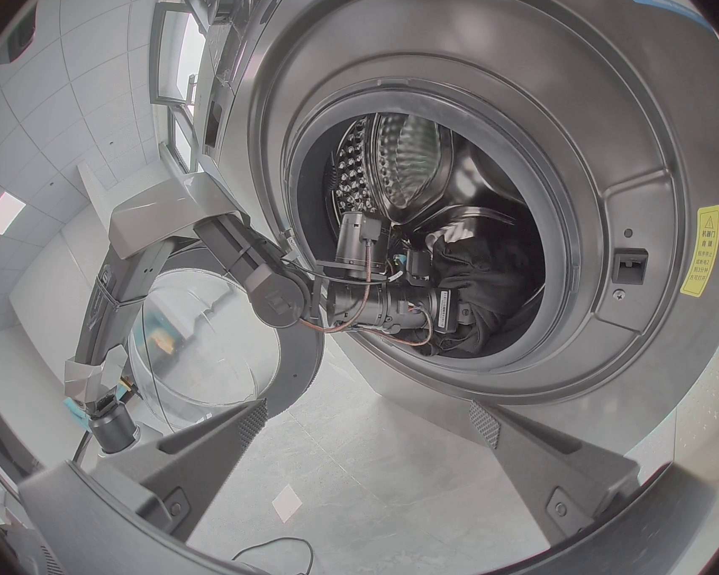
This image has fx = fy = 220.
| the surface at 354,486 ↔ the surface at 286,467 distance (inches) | 9.9 |
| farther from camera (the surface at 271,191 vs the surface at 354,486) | surface at 354,486 |
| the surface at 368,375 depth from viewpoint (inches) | 21.6 |
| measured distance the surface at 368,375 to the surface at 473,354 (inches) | 14.4 |
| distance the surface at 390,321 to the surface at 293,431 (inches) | 26.5 |
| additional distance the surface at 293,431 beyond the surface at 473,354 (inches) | 16.3 |
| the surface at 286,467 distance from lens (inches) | 21.0 |
